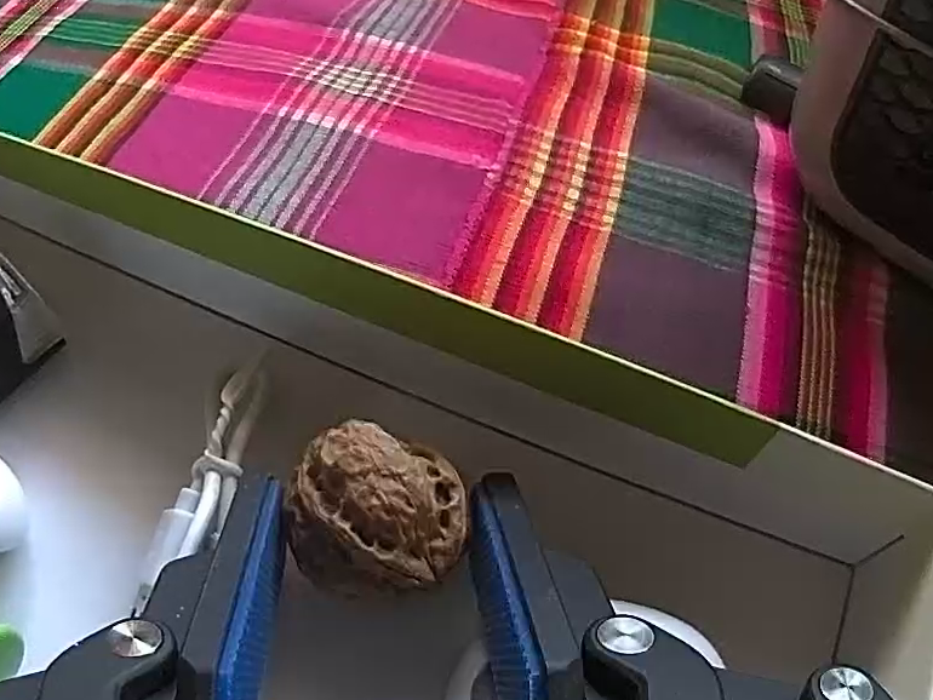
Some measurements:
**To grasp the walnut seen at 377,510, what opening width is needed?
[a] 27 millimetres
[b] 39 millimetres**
[a]

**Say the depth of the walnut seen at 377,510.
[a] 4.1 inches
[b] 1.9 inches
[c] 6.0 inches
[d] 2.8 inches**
[a]

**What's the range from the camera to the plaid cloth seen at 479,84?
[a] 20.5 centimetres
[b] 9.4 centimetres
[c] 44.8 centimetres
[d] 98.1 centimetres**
[a]

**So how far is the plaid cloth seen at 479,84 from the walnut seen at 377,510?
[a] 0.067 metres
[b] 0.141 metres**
[b]

